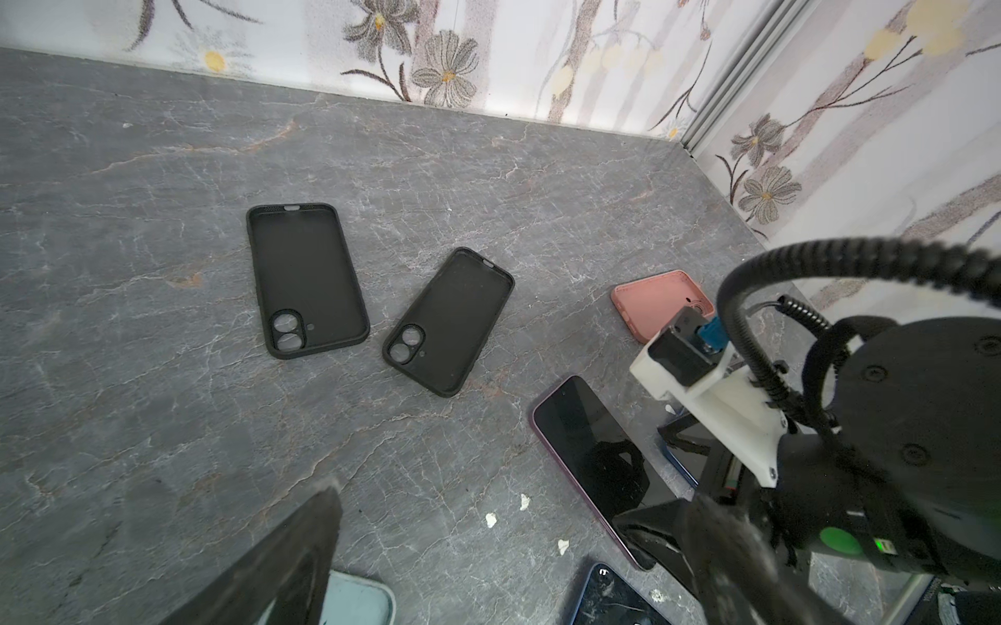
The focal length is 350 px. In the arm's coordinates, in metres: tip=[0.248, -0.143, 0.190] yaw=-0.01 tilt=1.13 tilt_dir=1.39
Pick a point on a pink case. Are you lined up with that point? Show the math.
Pink case: pixel (648, 300)
Where the gripper would land if lowered straight down: (414, 556)
Error right in the picture: about 0.252 m
Error up in the picture: about 0.258 m
Picture right, in the arm's axes = (cos(yaw), sin(yaw)) = (cos(-0.01), sin(-0.01)) = (1.000, -0.010)
Picture up, in the arm's axes = (-sin(yaw), cos(yaw)) = (0.010, 1.000)
Move = error right * picture right + error up * picture up = 0.252 * (1.000, -0.010) + 0.258 * (0.010, 1.000) = (0.255, 0.255) m
New position = tip + move = (0.248, -0.143) + (0.255, 0.255) = (0.503, 0.112) m
Length of the move = sqrt(0.255^2 + 0.255^2) = 0.361 m
Lined up (within 0.02 m)? 0.361 >= 0.02, so no
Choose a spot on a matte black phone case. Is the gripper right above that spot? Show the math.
Matte black phone case: pixel (304, 270)
Where the gripper would land if lowered straight down: (414, 556)
Error right in the picture: about -0.128 m
Error up in the picture: about 0.195 m
Picture right, in the arm's axes = (cos(yaw), sin(yaw)) = (cos(-0.01), sin(-0.01)) = (1.000, -0.010)
Picture up, in the arm's axes = (-sin(yaw), cos(yaw)) = (0.010, 1.000)
Move = error right * picture right + error up * picture up = -0.128 * (1.000, -0.010) + 0.195 * (0.010, 1.000) = (-0.126, 0.196) m
New position = tip + move = (0.248, -0.143) + (-0.126, 0.196) = (0.122, 0.053) m
Length of the move = sqrt((-0.126)^2 + 0.196^2) = 0.233 m
Lined up (within 0.02 m)? 0.233 >= 0.02, so no
